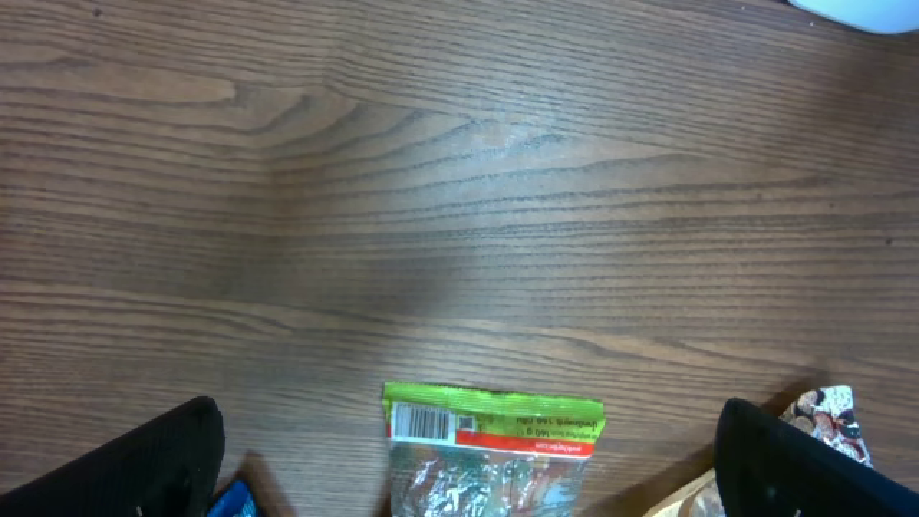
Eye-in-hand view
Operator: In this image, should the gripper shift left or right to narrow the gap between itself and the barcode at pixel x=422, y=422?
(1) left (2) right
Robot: (1) left
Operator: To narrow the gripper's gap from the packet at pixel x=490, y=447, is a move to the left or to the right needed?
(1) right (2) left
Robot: (1) right
